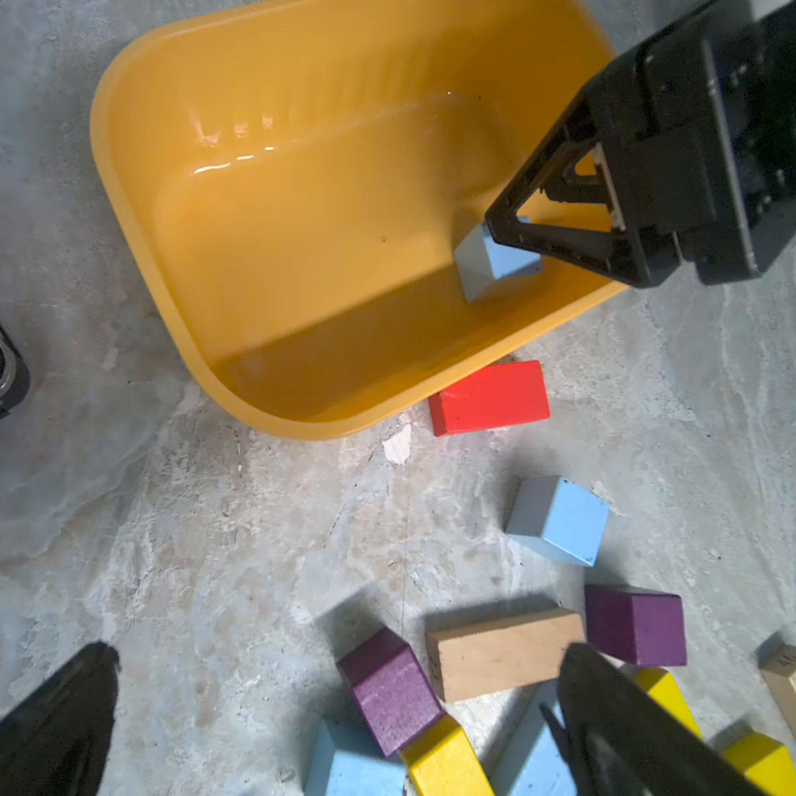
How far am I from the blue cube seen at (558, 518), measured at the fingertips?
(1) 15 centimetres (2) 28 centimetres
Answer: 1
From the camera's perspective on the wrist, up or down to point at the yellow plastic tub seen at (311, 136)?
(1) up (2) down
Answer: 1
If we only count the gripper's forward direction, how far is the yellow plastic tub from the fingertips?
(1) 13 centimetres (2) 5 centimetres (3) 8 centimetres (4) 22 centimetres
Answer: 4
to reach the yellow plastic tub do the jaws go right?
(1) Yes (2) No
Answer: 2
